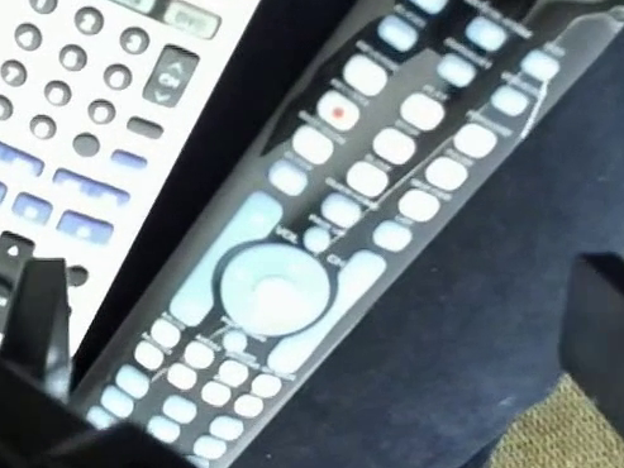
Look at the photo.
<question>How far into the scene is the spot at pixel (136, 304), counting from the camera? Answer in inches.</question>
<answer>9.7 in</answer>
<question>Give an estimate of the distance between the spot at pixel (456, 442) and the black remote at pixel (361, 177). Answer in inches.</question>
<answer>5.2 in</answer>
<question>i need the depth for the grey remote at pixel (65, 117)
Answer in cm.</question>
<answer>19.7 cm</answer>
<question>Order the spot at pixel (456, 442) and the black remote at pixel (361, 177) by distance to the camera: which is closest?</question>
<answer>the black remote at pixel (361, 177)</answer>
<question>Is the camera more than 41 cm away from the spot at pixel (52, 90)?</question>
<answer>no</answer>
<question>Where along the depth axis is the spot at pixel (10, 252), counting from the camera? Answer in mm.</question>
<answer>213 mm</answer>
